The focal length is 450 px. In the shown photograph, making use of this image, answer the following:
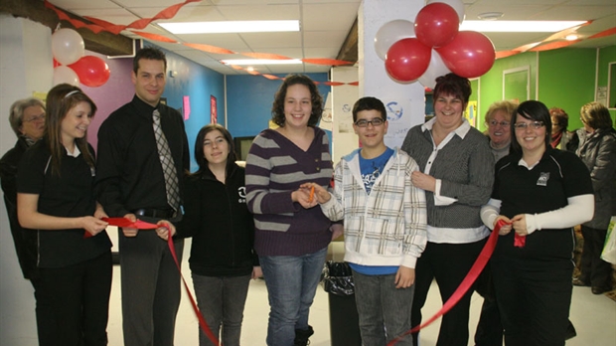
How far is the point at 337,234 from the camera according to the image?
2.34 metres

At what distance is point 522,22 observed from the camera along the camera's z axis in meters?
5.63

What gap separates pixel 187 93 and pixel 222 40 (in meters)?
1.95

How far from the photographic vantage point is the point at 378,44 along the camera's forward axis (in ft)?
9.39

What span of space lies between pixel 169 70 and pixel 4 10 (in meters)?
3.89

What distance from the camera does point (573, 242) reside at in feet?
7.02

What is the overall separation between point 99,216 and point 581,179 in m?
2.26

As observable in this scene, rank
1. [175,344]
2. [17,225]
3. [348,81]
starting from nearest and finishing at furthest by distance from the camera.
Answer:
[17,225] < [175,344] < [348,81]

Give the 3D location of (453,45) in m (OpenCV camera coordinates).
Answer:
(0.82, -0.72, 2.55)

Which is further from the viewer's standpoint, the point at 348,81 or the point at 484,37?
the point at 348,81

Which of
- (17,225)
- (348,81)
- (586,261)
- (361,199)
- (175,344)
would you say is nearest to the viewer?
(361,199)

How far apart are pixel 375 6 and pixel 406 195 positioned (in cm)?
158

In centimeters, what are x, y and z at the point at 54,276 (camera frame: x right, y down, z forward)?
(-119, 49, 212)

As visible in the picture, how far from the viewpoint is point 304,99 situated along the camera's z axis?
2168mm

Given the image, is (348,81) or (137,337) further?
(348,81)

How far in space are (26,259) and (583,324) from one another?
3.97m

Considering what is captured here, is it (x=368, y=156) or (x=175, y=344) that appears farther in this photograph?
(x=175, y=344)

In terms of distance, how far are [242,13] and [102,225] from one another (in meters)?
3.30

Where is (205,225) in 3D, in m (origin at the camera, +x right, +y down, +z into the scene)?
(-0.51, 0.26, 2.25)

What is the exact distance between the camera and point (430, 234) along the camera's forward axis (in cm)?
224

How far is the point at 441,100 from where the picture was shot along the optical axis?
7.48 feet

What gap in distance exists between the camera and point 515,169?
7.22 ft

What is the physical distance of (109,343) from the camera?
3316 mm
